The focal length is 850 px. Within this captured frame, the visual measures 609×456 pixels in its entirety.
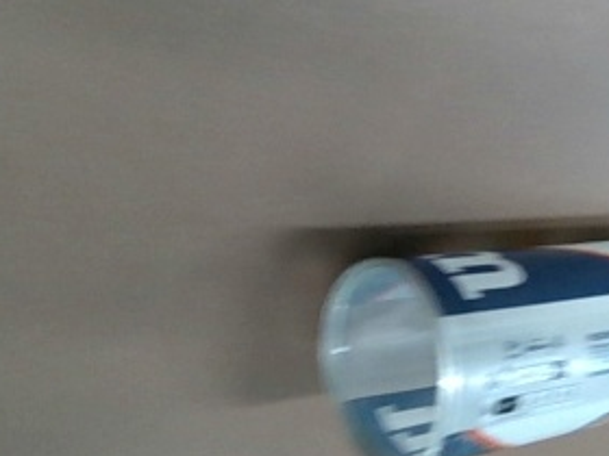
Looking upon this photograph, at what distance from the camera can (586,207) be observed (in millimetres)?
362

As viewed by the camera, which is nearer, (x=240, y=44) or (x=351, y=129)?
(x=240, y=44)

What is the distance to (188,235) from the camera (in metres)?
0.28

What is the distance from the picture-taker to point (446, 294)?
0.28 m

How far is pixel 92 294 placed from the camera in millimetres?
278

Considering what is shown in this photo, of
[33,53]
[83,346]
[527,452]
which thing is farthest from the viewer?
[527,452]

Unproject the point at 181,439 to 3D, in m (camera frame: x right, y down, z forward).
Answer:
(-0.045, 0.079, 0.323)

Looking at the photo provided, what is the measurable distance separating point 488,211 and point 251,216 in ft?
0.34

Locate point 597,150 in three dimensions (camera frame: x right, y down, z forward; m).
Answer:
(0.125, -0.033, 0.348)

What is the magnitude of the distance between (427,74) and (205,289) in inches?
4.22

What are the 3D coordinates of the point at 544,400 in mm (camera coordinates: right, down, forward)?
(84, 60, 288)

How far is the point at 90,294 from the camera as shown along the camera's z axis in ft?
0.91

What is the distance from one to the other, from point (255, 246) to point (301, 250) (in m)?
0.02

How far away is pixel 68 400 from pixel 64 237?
0.204ft

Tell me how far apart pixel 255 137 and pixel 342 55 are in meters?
0.04

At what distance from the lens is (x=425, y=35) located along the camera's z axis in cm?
28.5

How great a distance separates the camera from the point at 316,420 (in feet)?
1.15

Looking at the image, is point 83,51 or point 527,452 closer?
point 83,51

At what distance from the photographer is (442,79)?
0.971 ft

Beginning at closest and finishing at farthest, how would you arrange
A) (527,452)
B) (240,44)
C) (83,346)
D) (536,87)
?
1. (240,44)
2. (83,346)
3. (536,87)
4. (527,452)

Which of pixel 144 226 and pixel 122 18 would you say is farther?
pixel 144 226

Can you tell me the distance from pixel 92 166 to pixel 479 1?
14.0 cm

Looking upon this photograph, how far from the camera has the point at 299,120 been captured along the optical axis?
0.28 meters
